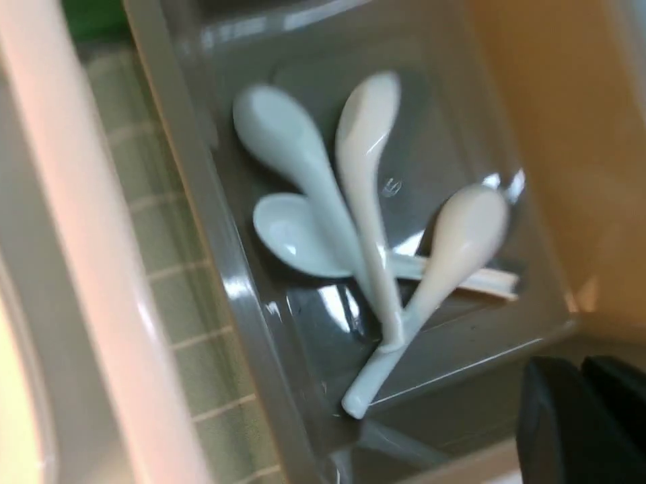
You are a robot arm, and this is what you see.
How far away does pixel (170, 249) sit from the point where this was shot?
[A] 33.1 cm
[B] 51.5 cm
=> A
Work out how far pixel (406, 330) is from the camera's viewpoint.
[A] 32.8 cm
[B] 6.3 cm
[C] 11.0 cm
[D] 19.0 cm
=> A
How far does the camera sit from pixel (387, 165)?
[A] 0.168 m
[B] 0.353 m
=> B
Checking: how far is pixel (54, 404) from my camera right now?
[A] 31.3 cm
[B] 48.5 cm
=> A
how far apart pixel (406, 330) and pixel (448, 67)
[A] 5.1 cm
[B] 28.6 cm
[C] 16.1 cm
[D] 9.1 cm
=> C
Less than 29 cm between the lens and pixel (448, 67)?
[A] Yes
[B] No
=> B
